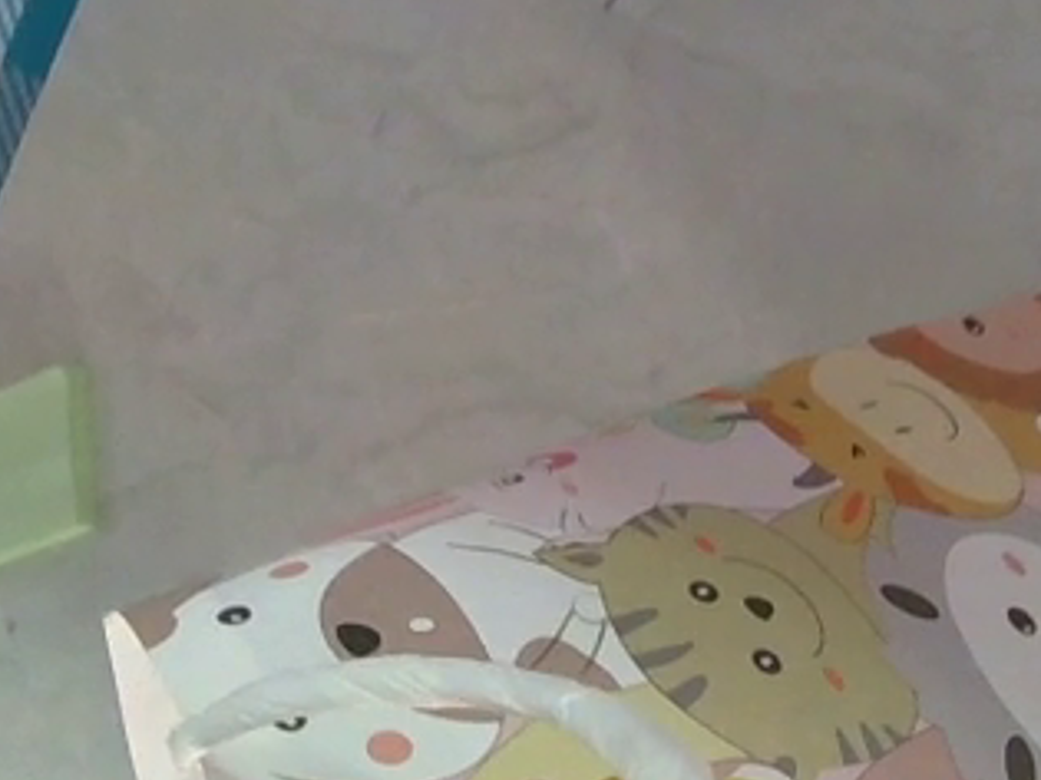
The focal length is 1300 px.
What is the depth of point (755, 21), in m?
0.493
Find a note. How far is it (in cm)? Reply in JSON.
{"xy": [28, 464], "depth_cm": 58.4}
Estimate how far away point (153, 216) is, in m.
0.603
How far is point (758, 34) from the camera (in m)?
0.491
